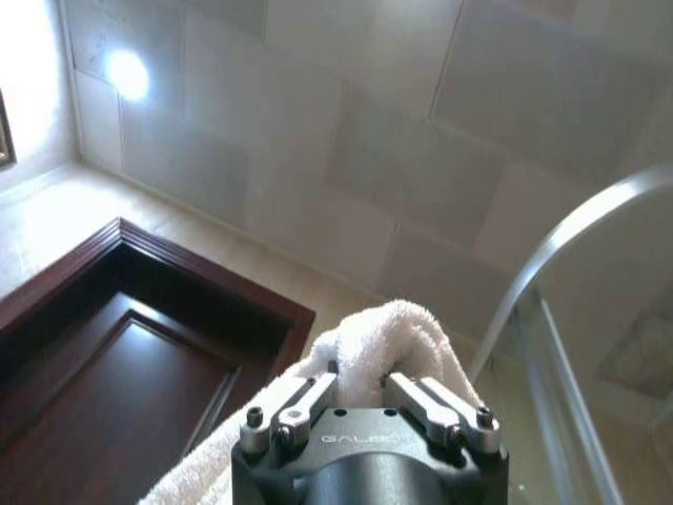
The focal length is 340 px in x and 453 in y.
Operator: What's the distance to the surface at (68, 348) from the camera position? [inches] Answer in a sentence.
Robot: The distance between the lens and the surface at (68, 348) is 41.8 in.
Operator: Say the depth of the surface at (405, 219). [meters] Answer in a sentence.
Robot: Looking through the camera, the surface at (405, 219) is about 1.289 m away.
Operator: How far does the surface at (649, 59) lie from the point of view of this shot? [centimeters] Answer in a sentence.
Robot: The surface at (649, 59) sits 94.7 cm from the camera.
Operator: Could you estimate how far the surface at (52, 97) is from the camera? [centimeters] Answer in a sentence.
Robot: From where the picture was taken, the surface at (52, 97) is about 134.7 cm away.
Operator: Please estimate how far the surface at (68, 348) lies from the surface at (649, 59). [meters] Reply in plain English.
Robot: Straight-line distance, the surface at (68, 348) to the surface at (649, 59): 1.830 m.
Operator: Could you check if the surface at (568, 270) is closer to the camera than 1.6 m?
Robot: yep
